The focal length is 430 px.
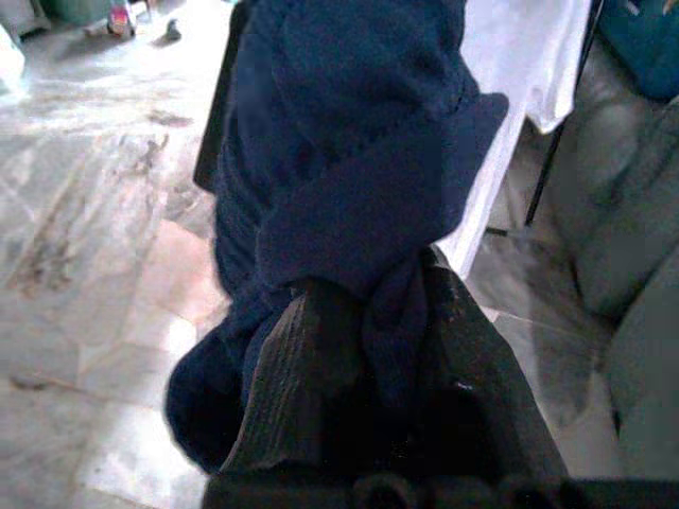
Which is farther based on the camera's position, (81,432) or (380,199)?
(81,432)

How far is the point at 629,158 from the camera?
86.5 centimetres

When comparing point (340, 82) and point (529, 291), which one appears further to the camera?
point (529, 291)

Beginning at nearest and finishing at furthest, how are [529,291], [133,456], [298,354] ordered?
[298,354] → [133,456] → [529,291]

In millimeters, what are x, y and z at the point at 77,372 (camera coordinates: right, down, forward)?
(-521, 245, 869)

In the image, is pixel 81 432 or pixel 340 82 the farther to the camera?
pixel 81 432

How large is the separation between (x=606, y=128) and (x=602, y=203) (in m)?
0.159

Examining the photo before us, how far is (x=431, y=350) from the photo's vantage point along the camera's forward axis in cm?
6.2

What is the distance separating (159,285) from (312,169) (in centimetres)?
102.6

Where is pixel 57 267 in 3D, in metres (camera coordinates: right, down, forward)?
(-0.673, 0.041, 1.041)

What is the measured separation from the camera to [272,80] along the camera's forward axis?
8.7 cm

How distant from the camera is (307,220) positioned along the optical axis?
0.077m

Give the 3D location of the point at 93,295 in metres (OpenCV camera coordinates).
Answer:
(-0.559, 0.102, 0.991)

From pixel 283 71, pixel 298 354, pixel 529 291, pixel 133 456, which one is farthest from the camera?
pixel 529 291

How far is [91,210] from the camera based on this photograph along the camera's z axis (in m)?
1.184

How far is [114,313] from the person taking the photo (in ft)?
3.150

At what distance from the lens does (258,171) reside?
0.316ft

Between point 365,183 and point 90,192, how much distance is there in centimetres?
137.3

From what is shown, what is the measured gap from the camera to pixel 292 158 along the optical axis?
0.086 metres

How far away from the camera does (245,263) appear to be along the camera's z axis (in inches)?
4.63

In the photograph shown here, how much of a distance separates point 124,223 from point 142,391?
0.500m

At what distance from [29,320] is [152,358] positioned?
297 mm

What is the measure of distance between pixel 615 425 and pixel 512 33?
74.7cm
